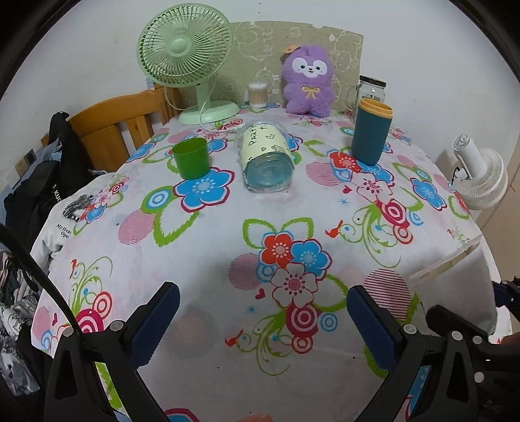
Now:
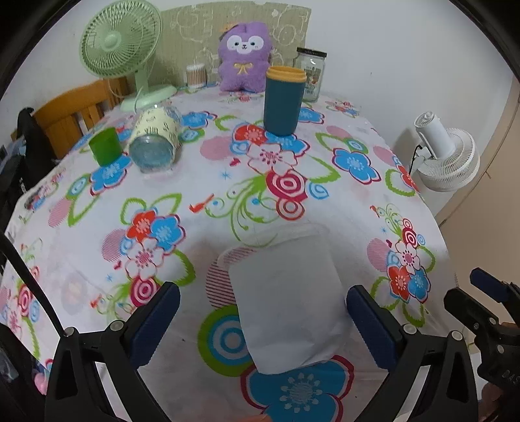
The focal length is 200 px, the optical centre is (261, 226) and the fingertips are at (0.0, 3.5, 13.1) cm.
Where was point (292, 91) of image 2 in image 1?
[383, 125]
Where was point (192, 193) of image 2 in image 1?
[321, 218]
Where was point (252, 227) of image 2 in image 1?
[383, 251]
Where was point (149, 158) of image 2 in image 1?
[268, 178]
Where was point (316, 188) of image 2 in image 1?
[414, 216]
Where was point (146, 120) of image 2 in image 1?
[266, 137]
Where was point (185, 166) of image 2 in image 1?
[299, 189]
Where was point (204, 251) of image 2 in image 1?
[354, 274]
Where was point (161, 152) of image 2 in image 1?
[281, 173]
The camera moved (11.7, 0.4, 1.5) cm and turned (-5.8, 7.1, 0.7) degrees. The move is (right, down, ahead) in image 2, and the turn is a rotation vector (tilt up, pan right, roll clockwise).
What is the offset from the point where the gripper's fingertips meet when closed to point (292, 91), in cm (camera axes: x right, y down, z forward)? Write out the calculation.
Same point in image 1: (383, 125)
Lens distortion: too large to triangulate
Estimated depth ≈ 23.0 cm
Right of the camera ≈ 4.3 cm
Down from the camera ≈ -18.9 cm
Offset = (right, down, depth) - fingertips = (4.3, -18.9, 23.0) - (0.0, 3.5, 13.1) = (4.3, -22.4, 9.9) cm
Between the fingers? no
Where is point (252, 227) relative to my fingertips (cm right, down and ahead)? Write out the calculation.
Same point in image 1: (383, 251)
Lens distortion: too large to triangulate
Estimated depth ≈ 18.9 cm
Right of the camera = (x - centre x) · depth / focal length = (252 - 261) · 18.9 / 200 = -0.9 cm
Down from the camera = (y - centre y) · depth / focal length = (227 - 226) · 18.9 / 200 = 0.1 cm
Offset = (right, down, depth) - fingertips = (-0.9, 0.1, 18.9) - (0.0, 3.5, 13.1) = (-0.9, -3.4, 5.8) cm
Between the fingers? no
